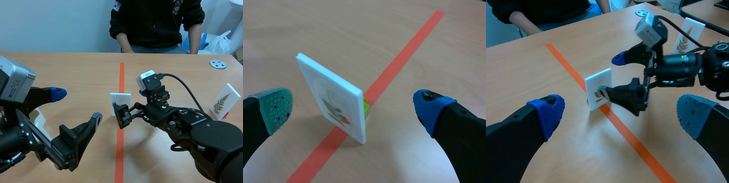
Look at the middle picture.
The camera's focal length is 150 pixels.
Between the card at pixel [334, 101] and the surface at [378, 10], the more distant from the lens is the surface at [378, 10].
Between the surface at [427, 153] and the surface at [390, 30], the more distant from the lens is the surface at [390, 30].
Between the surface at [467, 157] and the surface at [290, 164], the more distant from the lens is the surface at [290, 164].
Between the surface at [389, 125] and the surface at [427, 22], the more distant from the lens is the surface at [427, 22].
